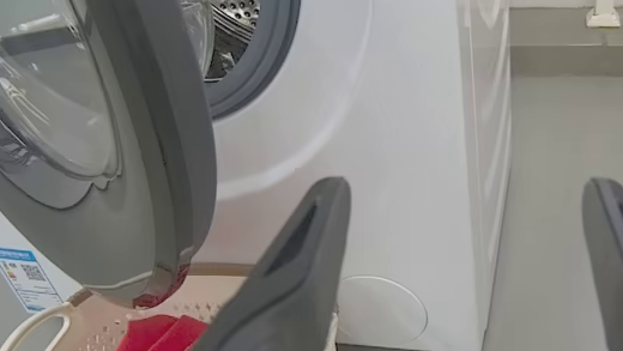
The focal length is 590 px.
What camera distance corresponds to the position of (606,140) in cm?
99.6

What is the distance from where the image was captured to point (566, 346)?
66.2 centimetres

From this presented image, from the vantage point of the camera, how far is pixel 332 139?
1.798 ft

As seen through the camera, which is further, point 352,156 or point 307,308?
point 352,156

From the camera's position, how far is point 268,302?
0.085 meters

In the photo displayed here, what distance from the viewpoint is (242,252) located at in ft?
2.200

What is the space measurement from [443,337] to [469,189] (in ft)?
0.679

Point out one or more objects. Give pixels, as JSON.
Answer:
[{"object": "door", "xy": [141, 65]}]

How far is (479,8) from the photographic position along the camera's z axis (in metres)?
0.545

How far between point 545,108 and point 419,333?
0.674 m

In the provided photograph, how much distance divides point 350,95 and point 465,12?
0.123 m

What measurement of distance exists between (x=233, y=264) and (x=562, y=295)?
0.411 metres

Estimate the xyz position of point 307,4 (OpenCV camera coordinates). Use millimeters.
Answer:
(-4, -145, 505)

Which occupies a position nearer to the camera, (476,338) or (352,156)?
(352,156)

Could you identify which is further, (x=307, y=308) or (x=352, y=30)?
(x=352, y=30)

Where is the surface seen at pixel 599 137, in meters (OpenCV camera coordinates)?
(0.530, -0.070, 1.015)

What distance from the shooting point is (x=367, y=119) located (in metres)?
0.523

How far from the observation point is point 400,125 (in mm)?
515
